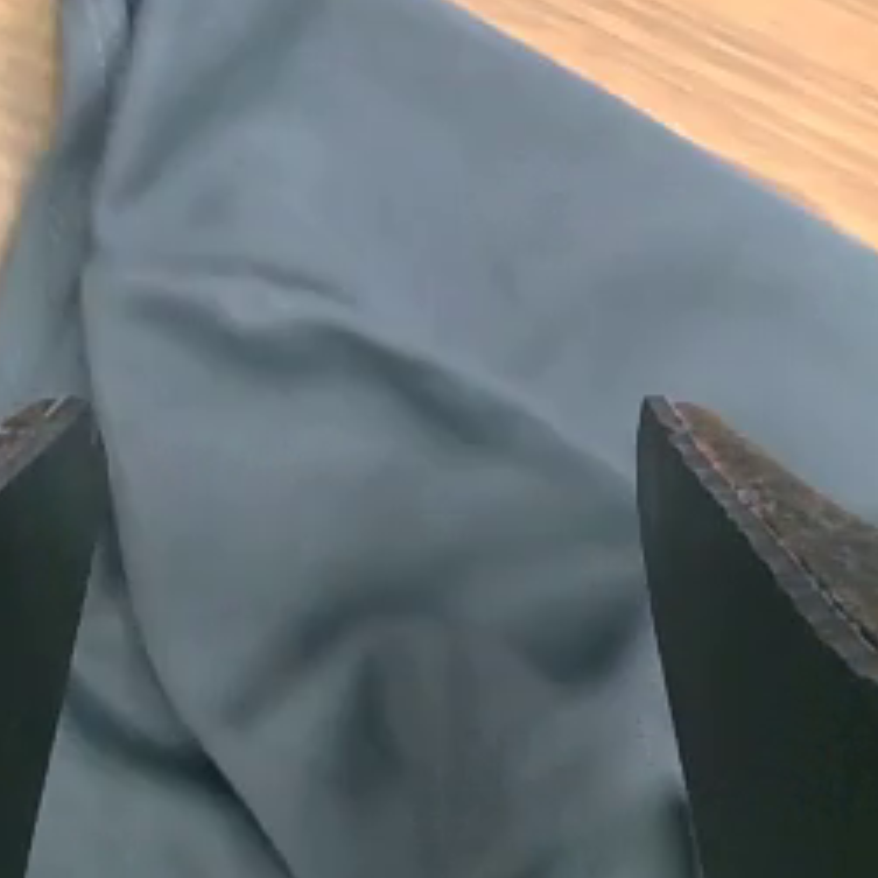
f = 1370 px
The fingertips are 11.1 centimetres off the table.
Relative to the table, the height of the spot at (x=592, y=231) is 0.0 centimetres.
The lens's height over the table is 25.2 centimetres.
